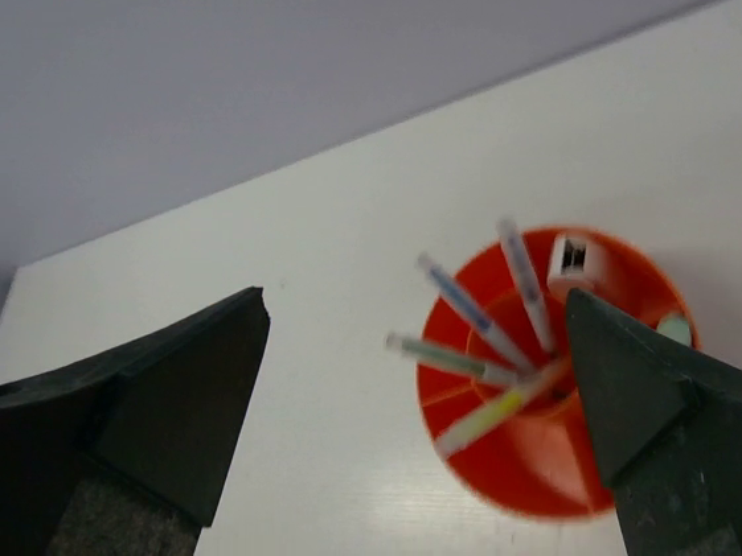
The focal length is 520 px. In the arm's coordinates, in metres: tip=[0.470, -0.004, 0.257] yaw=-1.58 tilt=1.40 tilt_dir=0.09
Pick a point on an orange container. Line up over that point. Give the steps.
Orange container: pixel (533, 466)
Going straight down, the gripper lands at: (606, 421)
Gap right in the image ≈ -0.039 m
Gap up in the image ≈ -0.028 m
Image right, in the arm's axes = (cos(yaw), sin(yaw)) = (cos(-1.58), sin(-1.58)) = (-0.009, -1.000)
Image up, in the arm's axes = (-sin(yaw), cos(yaw)) = (1.000, -0.009)
Move = gap right · image right + gap up · image up = -0.039 · (-0.009, -1.000) + (-0.028) · (1.000, -0.009) = (-0.028, 0.039) m
New position = tip + move = (0.470, -0.004) + (-0.028, 0.039) = (0.442, 0.035) m
Length of the move = √((-0.028)² + 0.039²) = 0.048 m
Lined up already (within 0.02 m)? 0.048 ≥ 0.02, so no
